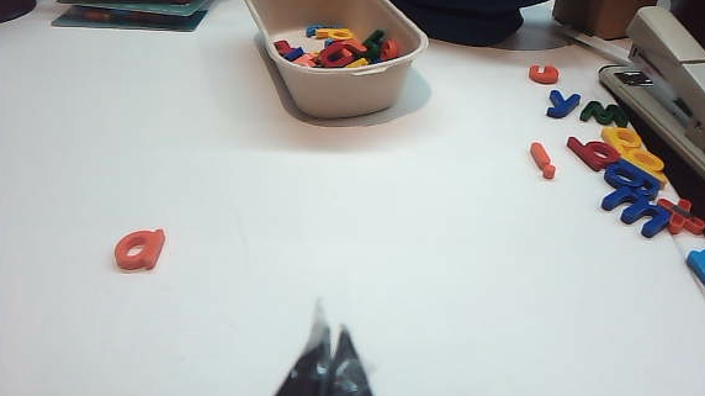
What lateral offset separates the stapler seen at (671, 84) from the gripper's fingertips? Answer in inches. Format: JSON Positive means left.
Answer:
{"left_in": -8.0}
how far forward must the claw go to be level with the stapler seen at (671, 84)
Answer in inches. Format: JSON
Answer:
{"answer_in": 11.5}
